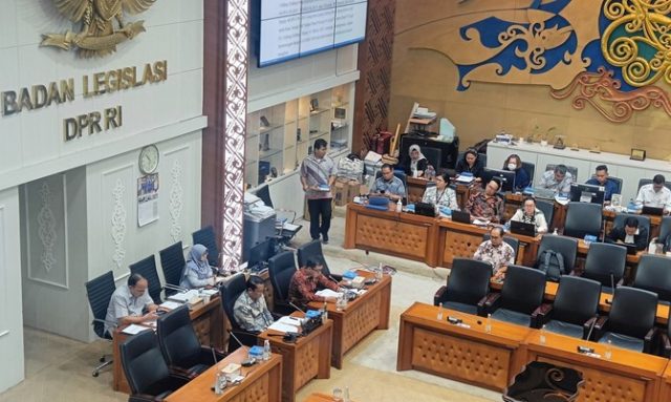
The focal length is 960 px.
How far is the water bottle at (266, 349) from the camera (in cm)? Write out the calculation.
Opposite edges: (267, 339), (267, 360)
Physical size ≈ 21.0 cm
Apparent size = 360 - 339 = 21 px
Distance = focal length * physical size / apparent size = 960 * 21.0 / 21 = 960.0 cm
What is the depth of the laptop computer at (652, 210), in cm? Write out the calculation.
Opposite edges: (641, 209), (664, 212)
Physical size ≈ 34.6 cm
Apparent size = sqrt((664 - 641)^2 + (212 - 209)^2) = 23 px
Distance = focal length * physical size / apparent size = 960 * 34.6 / 23 = 1444.2 cm
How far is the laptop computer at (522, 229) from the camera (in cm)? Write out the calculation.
Opposite edges: (509, 226), (535, 231)
Physical size ≈ 37.3 cm
Apparent size = sqrt((535 - 509)^2 + (231 - 226)^2) = 26 px
Distance = focal length * physical size / apparent size = 960 * 37.3 / 26 = 1377.2 cm
